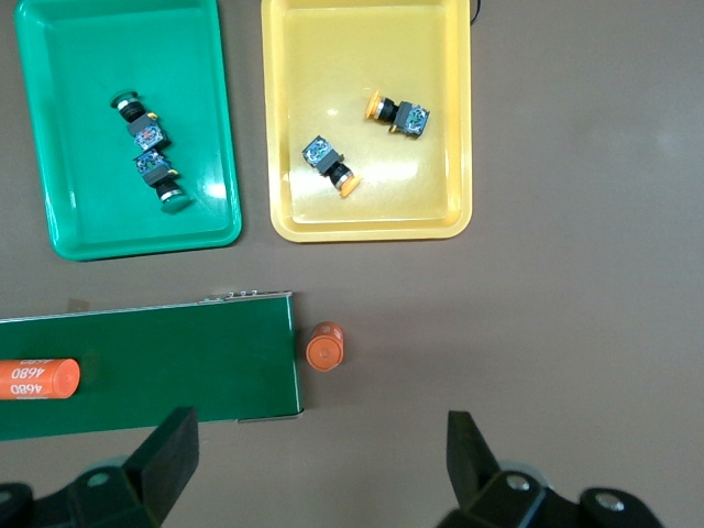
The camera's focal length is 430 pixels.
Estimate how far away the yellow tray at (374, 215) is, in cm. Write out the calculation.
Actual size ≈ 26.3 cm
Edge pixels: (266, 121), (470, 119)
Size in the image = √((470 − 266)² + (121 − 119)²) = 204 px
Depth = focal length × actual size / size in the image = 430 × 26.3 / 204 = 55.4 cm
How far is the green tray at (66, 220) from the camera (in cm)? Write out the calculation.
Actual size ≈ 25.5 cm
Edge pixels: (34, 133), (229, 111)
Size in the image = √((229 − 34)² + (133 − 111)²) = 196 px
Depth = focal length × actual size / size in the image = 430 × 25.5 / 196 = 55.9 cm
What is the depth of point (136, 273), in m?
0.585
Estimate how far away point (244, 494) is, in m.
0.614
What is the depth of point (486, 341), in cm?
60.4
